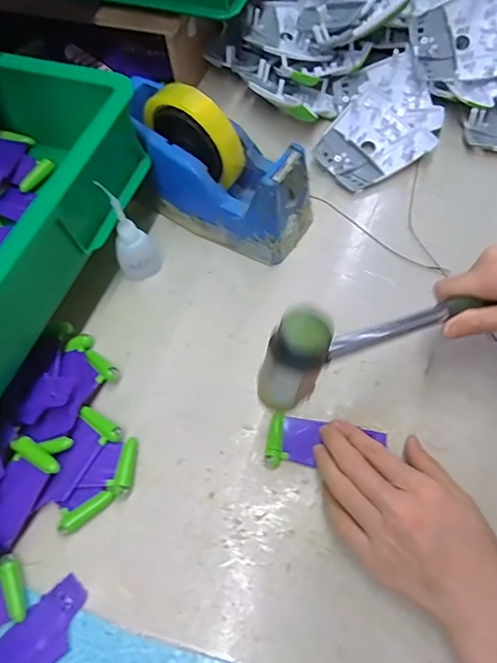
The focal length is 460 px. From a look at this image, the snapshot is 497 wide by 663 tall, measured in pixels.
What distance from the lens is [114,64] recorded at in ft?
1.85

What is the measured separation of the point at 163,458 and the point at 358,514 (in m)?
0.15

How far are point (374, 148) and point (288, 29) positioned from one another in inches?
7.38

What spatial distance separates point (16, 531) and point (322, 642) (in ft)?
0.74

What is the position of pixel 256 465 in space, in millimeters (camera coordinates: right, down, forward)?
(6, 104, 358)

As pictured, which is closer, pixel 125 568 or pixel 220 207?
pixel 125 568

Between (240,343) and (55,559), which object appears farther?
(240,343)

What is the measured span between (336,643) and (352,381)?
183mm

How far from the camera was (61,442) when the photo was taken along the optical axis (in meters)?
0.35

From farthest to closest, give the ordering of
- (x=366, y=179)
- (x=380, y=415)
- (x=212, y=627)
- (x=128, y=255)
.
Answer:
1. (x=366, y=179)
2. (x=128, y=255)
3. (x=380, y=415)
4. (x=212, y=627)

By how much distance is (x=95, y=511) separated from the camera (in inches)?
13.42

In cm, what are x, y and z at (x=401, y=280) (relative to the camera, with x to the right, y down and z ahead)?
(14.1, -4.7, 42.6)

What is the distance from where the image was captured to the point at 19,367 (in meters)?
0.37

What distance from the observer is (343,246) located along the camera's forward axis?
1.475 ft

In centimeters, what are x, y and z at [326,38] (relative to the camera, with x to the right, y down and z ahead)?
(8.4, -31.4, 49.6)

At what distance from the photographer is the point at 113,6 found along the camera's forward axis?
0.49 m

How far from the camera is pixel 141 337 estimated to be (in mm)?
415

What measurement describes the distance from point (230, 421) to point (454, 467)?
0.569 ft

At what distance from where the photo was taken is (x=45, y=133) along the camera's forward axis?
427 mm

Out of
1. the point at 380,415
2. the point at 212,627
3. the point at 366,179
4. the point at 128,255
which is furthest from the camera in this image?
the point at 366,179

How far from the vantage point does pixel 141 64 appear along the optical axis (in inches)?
22.88

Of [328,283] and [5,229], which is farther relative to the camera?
[328,283]

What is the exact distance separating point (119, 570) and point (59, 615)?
0.148 ft
